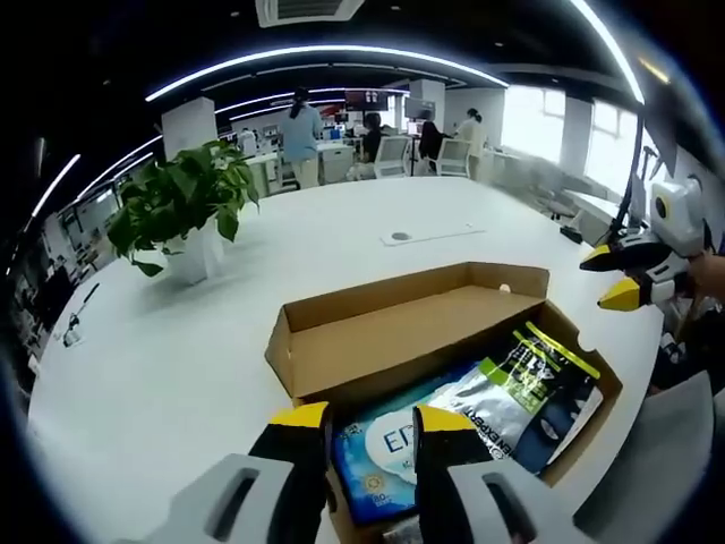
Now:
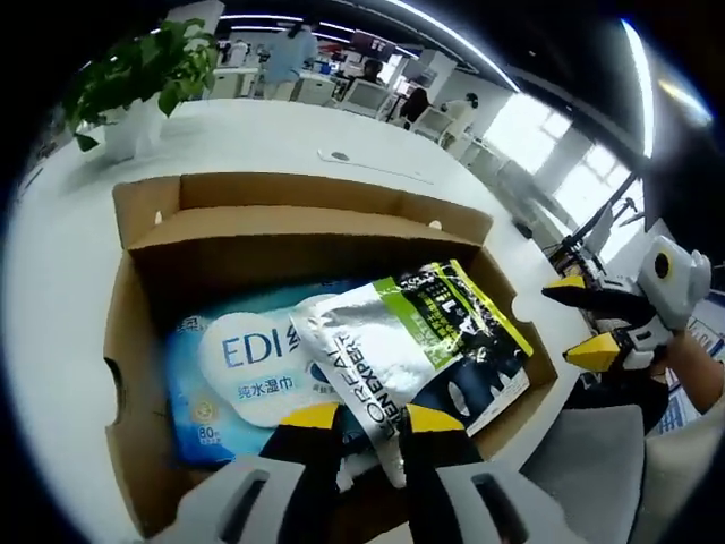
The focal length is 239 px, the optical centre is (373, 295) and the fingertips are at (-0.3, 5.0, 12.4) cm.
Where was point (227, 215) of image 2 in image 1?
[337, 336]
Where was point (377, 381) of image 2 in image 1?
[495, 433]
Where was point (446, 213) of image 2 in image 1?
[511, 275]
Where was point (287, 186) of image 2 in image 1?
[375, 293]
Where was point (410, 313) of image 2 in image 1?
[507, 379]
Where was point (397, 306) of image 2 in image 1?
[497, 378]
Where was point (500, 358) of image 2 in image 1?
[574, 389]
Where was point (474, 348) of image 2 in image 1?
[554, 389]
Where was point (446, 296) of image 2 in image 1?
[529, 356]
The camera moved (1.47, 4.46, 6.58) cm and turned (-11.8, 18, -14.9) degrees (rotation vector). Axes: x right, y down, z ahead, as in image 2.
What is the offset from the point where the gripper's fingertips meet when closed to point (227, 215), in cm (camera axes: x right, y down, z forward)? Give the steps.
Match in image 1: (337, 336)
Lens distortion: too large to triangulate
Estimated depth ≈ 16.7 cm
Right of the camera ≈ -12.4 cm
Down from the camera ≈ -6.8 cm
Offset = (right, down, depth) − fingertips = (-12.4, -6.8, 16.7) − (-0.3, 5.0, 12.4) = (-12.1, -11.8, 4.3) cm
Between the fingers? no
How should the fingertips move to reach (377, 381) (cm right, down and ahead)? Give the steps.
Match in image 1: (495, 433)
Lens distortion: too large to triangulate
Estimated depth ≈ 12.6 cm
Right of the camera ≈ 0.2 cm
Down from the camera ≈ 4.7 cm
Offset = (right, down, depth) − fingertips = (0.2, 4.7, 12.6) − (-0.3, 5.0, 12.4) = (0.5, -0.3, 0.2) cm
Between the fingers? yes
